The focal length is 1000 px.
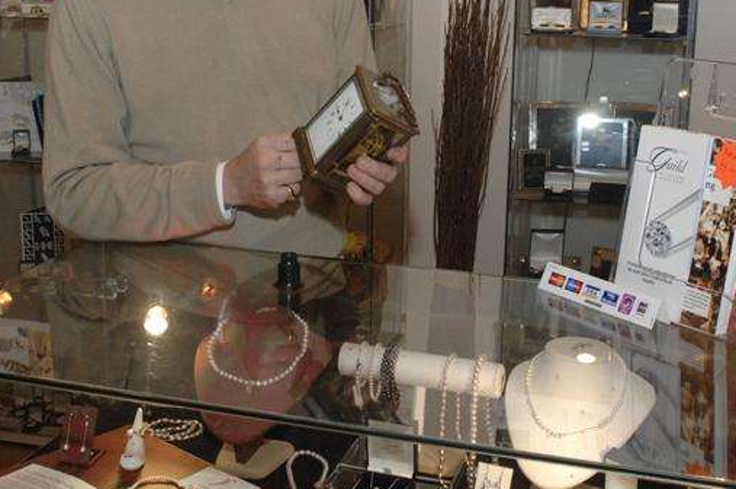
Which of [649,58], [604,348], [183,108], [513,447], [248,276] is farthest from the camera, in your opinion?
[649,58]

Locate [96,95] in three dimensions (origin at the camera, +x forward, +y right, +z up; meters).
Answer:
(2.13, -0.58, 0.32)

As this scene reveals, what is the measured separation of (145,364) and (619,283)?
731 mm

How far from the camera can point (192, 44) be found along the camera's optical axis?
2229mm

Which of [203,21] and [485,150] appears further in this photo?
[485,150]

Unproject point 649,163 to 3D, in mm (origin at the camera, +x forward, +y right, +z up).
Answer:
(1543, 438, 127)

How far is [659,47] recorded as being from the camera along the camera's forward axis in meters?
3.52

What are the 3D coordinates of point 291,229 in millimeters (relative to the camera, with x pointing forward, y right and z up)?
(2294, -176, 35)

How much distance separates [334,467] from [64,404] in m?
0.40

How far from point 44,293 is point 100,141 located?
1.65ft

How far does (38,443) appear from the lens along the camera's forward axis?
1555 millimetres

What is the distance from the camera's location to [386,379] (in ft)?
4.51

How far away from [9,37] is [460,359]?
321 cm

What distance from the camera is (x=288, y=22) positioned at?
2316 millimetres

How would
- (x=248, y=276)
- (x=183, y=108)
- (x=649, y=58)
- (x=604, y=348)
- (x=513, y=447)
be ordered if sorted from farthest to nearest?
(x=649, y=58)
(x=183, y=108)
(x=248, y=276)
(x=604, y=348)
(x=513, y=447)

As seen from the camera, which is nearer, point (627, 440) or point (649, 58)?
point (627, 440)

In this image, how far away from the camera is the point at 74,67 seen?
7.01 ft

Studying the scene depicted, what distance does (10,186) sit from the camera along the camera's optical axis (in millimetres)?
4203

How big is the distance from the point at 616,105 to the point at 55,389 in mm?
2714

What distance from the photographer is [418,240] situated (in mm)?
4200

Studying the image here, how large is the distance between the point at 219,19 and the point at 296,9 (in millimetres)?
195

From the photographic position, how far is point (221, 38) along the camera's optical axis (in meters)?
2.25

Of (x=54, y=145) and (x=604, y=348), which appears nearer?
(x=604, y=348)
